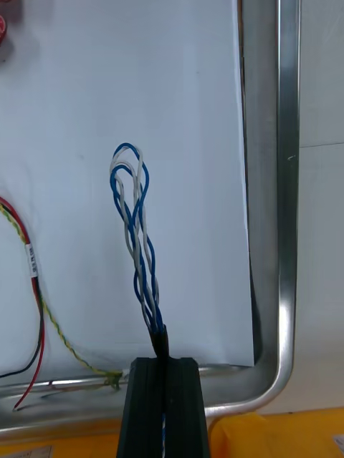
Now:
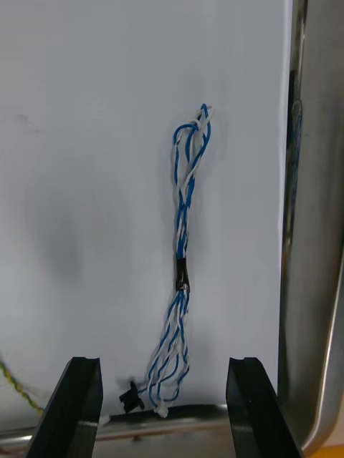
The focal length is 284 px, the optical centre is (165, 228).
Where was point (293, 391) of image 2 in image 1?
[264, 347]
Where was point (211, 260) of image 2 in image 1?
[201, 249]
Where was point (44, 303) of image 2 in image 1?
[89, 278]
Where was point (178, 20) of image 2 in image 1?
[175, 104]
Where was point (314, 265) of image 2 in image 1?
[266, 249]
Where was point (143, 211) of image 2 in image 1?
[155, 215]
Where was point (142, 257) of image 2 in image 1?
[154, 247]
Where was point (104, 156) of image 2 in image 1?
[132, 181]
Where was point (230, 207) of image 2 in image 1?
[211, 213]
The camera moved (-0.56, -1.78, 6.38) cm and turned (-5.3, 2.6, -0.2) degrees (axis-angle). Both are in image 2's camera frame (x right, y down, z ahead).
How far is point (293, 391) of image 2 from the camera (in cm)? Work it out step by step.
In image 1: (264, 347)
Lens distortion: small
Without the rotation = (264, 347) rotated by (5.3, -2.6, 0.2) degrees = (246, 316)
Disparity in y = 316 − 391 = -75 px
Pixels from centre = 316 − 228 = 88 px
Depth = (focal length × move down − pixels from centre × move ahead) / disparity = (284 × (-1.78) − 88 × 6.38) / (-75) = (-505.52 − 561.44) / (-75) = -1066.96 / (-75) = 14.2 cm
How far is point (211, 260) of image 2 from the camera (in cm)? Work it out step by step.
In image 1: (201, 249)
Lens distortion: small
Without the rotation = (201, 249) rotated by (5.3, -2.6, 0.2) degrees = (188, 223)
Disparity in y = 223 − 260 = -37 px
Pixels from centre = 223 − 228 = -5 px
Depth = (focal length × move down − pixels from centre × move ahead) / disparity = (284 × (-1.78) − (-5) × 6.38) / (-37) = (-505.52 − (-31.9)) / (-37) = -473.62 / (-37) = 12.8 cm
